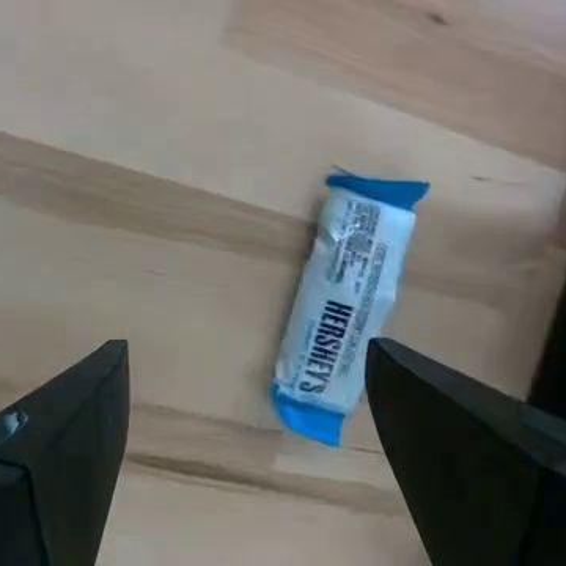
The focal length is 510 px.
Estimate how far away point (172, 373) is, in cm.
17.2
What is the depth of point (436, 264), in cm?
18.5
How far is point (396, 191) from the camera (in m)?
0.165
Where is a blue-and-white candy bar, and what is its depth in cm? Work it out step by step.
Position in the image: (346, 307)
Edge pixels: (303, 434), (379, 178)
Apparent span = √((379 - 303)² + (434 - 178)²) = 267 px
True span ≈ 8.8 cm
Distance from the camera = focal length · true span / apparent span = 510 · 8.8 / 267 = 16.8 cm
